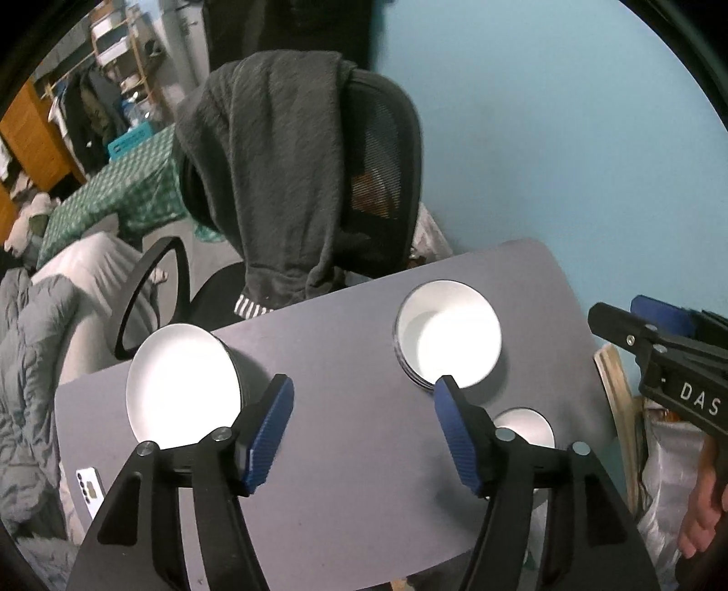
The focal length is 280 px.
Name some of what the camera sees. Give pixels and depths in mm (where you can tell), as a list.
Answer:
- grey table (355, 509): 279 mm
- grey hoodie (273, 173): 376 mm
- phone (89, 491)
- chair (382, 182): 353 mm

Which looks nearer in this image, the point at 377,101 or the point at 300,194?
the point at 377,101

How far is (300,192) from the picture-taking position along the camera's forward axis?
0.398m

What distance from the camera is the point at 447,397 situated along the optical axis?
0.100 m

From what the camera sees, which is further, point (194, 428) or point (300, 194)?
point (300, 194)

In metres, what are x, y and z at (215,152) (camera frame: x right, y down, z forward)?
(-0.241, -0.257, 0.361)

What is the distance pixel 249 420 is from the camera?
3.19 inches

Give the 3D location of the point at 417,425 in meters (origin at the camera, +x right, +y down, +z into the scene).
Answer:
(0.069, 0.145, 0.324)

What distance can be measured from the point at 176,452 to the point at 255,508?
300 millimetres

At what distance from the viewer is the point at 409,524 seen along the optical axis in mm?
271

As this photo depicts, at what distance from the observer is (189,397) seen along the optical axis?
0.298 metres

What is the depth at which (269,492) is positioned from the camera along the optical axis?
280mm

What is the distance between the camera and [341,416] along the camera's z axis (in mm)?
326

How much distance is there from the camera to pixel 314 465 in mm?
300

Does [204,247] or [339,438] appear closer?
[339,438]

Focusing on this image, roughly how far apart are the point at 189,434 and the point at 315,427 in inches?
6.58

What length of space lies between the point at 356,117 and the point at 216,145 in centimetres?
23.7

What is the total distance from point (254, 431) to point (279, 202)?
0.412 metres
